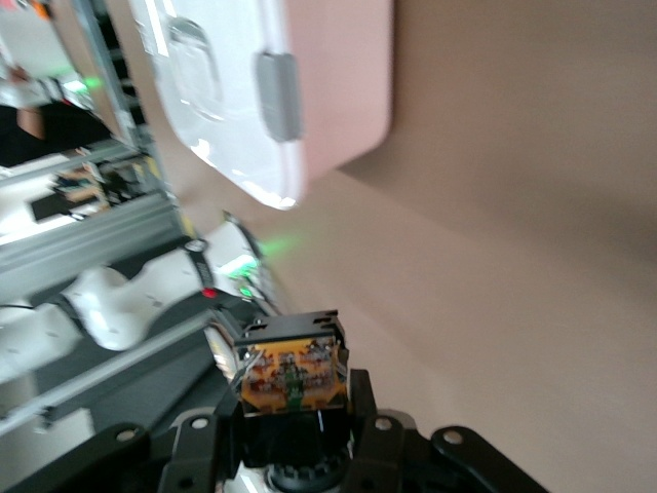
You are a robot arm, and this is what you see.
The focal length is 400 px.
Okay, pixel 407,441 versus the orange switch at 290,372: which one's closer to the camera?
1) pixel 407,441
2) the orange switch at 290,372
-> 1
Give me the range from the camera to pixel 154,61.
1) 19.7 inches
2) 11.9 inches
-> 1
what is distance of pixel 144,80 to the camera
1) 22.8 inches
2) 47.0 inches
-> 2
